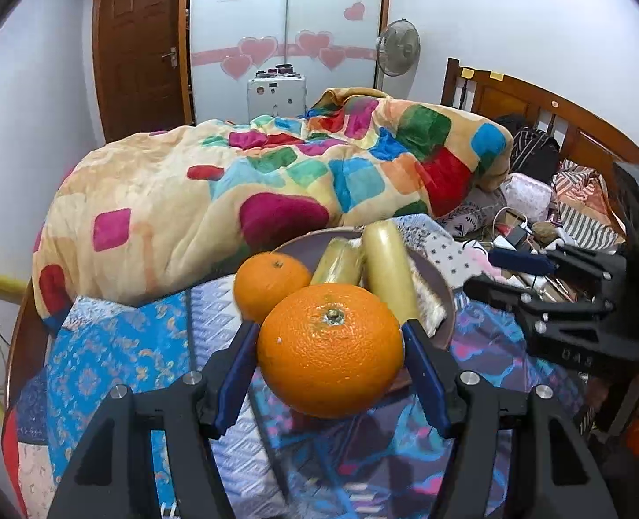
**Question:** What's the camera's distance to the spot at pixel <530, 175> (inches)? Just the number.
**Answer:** 29.9

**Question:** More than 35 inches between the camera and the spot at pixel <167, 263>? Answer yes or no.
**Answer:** no

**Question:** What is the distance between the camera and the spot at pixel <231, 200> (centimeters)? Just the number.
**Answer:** 41.9

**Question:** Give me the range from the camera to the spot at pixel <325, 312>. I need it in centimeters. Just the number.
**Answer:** 10.2

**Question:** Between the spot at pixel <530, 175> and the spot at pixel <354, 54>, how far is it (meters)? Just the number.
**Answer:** 1.663

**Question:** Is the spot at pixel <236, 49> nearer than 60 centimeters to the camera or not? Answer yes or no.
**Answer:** no

